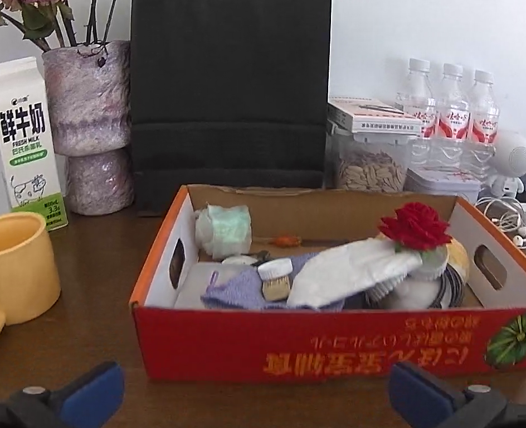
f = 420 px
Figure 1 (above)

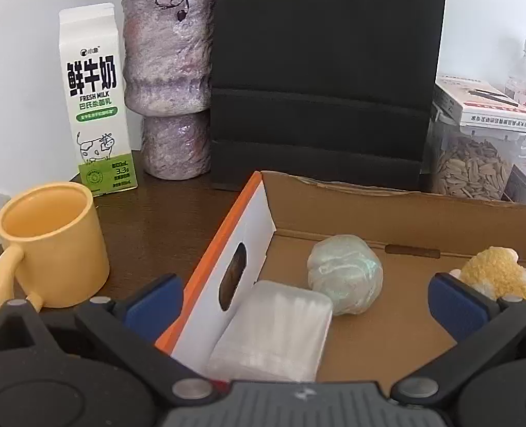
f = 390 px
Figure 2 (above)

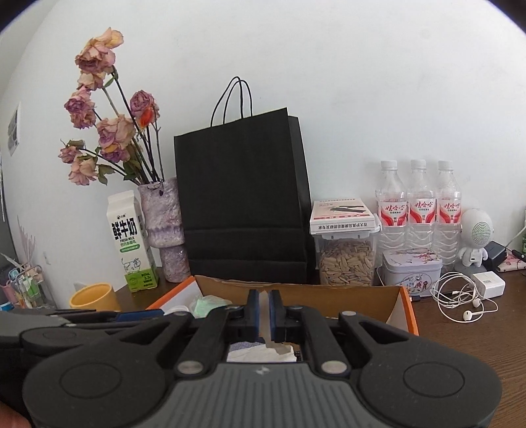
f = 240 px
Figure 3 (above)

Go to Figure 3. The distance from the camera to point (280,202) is 16.1 inches.
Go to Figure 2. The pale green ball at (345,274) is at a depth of 10.6 inches.
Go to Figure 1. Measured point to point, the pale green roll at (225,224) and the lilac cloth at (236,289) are 4.7 inches apart.
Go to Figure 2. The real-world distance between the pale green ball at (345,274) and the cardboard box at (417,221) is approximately 5.1 inches.
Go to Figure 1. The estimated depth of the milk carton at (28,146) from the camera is 18.2 inches.
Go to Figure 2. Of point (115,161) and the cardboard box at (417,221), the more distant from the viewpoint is point (115,161).
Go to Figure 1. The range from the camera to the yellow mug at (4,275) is 12.3 inches.
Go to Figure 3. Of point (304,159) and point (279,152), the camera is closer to point (279,152).
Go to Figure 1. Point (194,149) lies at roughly 21.3 inches from the camera.
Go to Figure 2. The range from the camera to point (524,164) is 16.8 inches.
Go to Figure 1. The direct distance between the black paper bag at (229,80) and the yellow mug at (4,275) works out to 13.8 inches.
